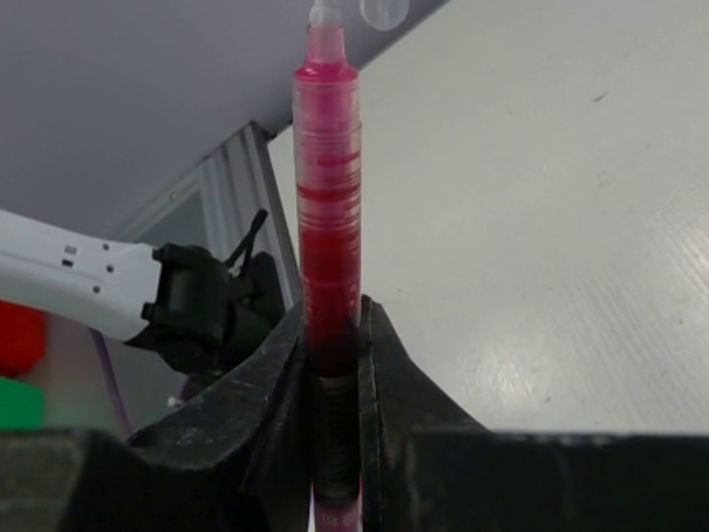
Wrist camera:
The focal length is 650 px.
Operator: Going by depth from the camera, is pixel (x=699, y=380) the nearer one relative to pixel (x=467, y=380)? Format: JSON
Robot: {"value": true}
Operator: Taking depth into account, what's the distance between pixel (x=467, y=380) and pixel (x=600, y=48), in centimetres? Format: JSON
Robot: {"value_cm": 29.3}
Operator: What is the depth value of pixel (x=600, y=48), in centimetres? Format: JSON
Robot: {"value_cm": 52.6}
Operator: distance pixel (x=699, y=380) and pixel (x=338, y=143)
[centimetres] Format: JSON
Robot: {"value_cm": 38.1}
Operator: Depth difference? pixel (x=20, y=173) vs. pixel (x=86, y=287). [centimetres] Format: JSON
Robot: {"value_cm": 28.9}
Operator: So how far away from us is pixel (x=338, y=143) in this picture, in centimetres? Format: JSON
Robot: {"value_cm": 8.7}
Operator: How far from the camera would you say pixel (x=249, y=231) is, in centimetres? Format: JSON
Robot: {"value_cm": 68.1}
